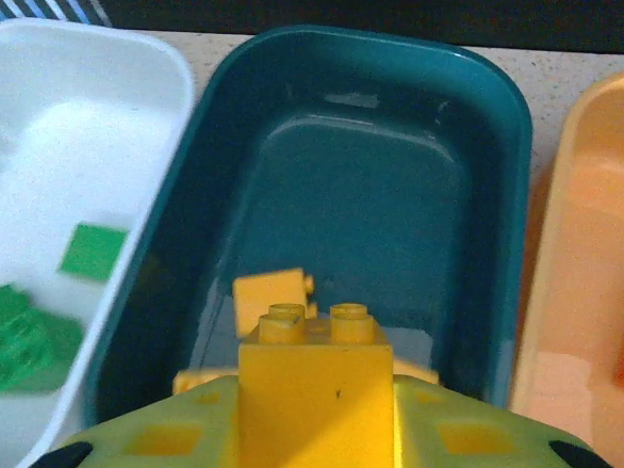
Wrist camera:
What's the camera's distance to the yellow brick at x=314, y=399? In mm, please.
79mm
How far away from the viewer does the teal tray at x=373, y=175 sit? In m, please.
0.262m
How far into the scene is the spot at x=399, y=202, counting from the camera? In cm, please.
25.5cm
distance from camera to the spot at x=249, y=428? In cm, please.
8.0cm
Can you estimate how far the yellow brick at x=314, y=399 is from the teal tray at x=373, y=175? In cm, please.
19.9cm
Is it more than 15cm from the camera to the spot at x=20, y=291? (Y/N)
Y
